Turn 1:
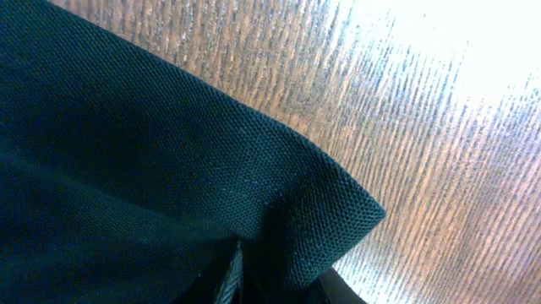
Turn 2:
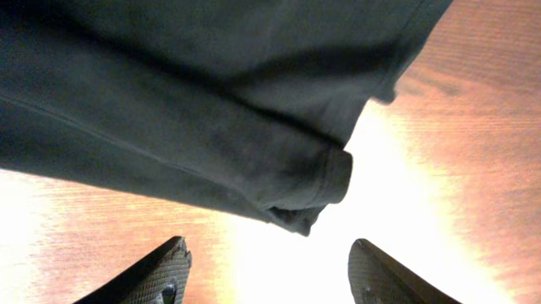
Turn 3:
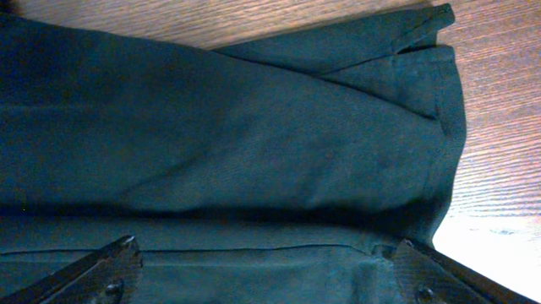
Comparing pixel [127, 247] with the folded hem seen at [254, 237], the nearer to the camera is pixel [127, 247].
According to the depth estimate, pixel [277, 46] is 205 mm from the camera.
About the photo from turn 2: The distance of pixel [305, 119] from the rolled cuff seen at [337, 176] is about 46 mm.
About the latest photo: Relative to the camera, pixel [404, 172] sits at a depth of 207 mm.
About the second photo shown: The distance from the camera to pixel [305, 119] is 194 mm.
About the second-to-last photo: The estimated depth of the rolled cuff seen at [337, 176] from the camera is 187 mm.
